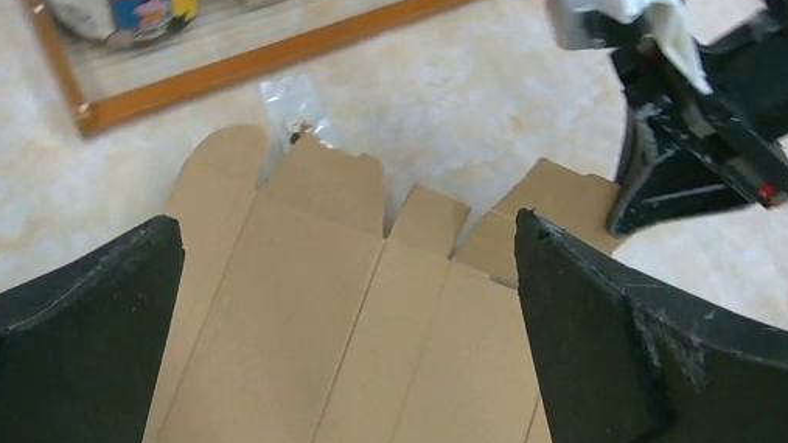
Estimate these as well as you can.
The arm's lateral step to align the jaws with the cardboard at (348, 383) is 0.004 m to the right.
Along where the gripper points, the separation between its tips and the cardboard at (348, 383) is 0.052 m.
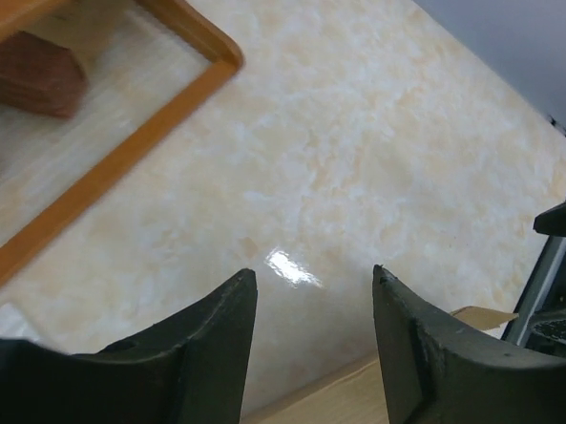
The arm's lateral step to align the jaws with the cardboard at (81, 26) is 0.187 m to the left.
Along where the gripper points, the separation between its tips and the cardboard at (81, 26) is 0.232 m.
